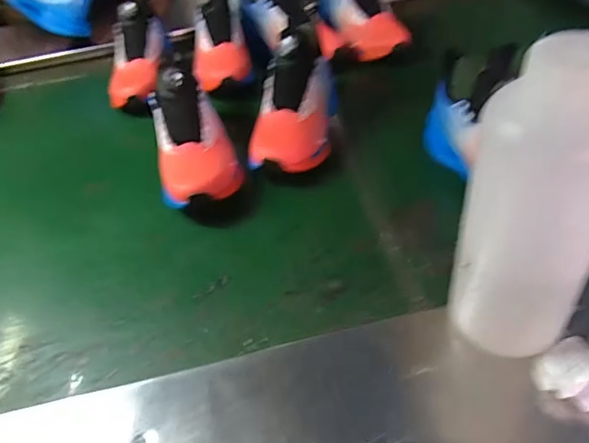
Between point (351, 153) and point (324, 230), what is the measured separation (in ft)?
0.501

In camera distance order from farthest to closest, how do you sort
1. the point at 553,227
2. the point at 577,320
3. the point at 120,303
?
the point at 120,303 → the point at 577,320 → the point at 553,227

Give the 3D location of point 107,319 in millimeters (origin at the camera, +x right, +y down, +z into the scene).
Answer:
(-202, 106, 532)

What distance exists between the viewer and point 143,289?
55.7 centimetres

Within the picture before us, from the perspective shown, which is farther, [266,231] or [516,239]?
[266,231]

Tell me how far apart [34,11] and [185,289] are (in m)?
0.788

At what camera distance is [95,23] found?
3.326 feet

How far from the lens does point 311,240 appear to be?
0.583 meters

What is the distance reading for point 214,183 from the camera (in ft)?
1.947

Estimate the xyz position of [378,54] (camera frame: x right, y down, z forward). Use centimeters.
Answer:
(14.4, -28.8, 85.0)

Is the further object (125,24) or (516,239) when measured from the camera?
(125,24)

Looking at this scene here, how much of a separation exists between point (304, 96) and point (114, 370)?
16.31 inches

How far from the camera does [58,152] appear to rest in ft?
2.610

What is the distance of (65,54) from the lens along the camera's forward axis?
102.7 cm

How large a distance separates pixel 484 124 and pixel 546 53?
2.21 inches

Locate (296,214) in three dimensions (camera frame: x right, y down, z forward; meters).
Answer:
(0.002, -0.009, 0.620)

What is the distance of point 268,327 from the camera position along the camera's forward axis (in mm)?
500

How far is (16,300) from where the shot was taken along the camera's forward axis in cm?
55.7

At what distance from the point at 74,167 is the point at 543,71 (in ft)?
2.205

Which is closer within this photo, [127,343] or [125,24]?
[127,343]

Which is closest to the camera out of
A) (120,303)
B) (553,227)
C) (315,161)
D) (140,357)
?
(553,227)

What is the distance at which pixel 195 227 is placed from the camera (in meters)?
0.612

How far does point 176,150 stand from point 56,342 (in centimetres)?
26.2
